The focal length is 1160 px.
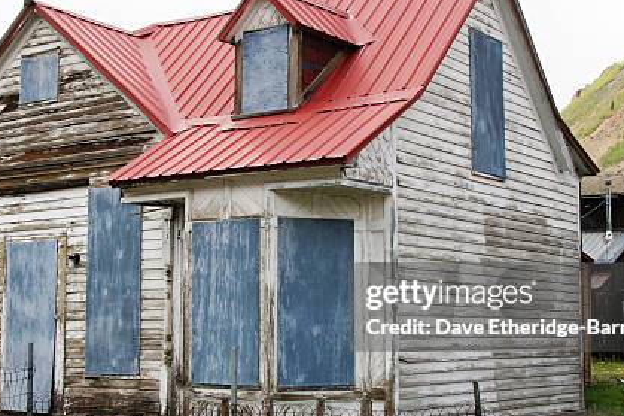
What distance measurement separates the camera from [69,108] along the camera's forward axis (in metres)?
18.7

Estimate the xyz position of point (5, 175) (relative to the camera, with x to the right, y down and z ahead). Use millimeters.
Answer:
(-5180, -554, 19452)

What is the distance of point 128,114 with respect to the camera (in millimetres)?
17947

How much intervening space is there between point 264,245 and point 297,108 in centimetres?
251

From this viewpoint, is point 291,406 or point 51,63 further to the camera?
point 51,63

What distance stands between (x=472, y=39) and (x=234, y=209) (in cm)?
528

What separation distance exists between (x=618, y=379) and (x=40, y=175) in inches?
609

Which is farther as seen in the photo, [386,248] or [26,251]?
[26,251]

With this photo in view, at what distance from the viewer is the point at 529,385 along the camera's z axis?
1908 cm

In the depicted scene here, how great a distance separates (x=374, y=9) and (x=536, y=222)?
15.0 ft

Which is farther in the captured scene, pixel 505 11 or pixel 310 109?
pixel 505 11

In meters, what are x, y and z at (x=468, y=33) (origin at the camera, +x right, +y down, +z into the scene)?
(2.41, -2.69, 18.07)

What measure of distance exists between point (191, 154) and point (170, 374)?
10.5ft

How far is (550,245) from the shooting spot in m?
20.1

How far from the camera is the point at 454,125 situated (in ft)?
57.3

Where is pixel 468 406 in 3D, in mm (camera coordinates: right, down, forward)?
(2251, 2854, 16856)

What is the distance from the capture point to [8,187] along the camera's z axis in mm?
19315

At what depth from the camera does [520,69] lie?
19883 mm

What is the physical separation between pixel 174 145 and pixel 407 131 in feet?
11.2

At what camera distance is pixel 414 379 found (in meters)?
15.6

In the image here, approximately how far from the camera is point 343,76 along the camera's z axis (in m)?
17.0
